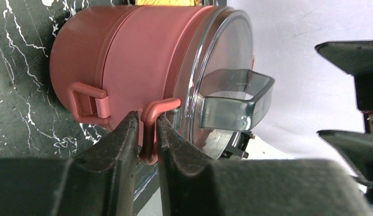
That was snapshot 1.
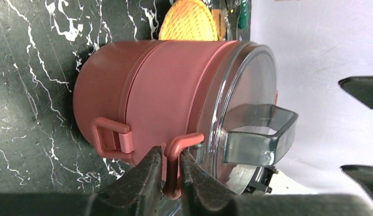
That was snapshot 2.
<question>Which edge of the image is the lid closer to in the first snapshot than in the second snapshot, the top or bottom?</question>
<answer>top</answer>
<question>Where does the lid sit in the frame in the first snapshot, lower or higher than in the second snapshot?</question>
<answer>higher</answer>
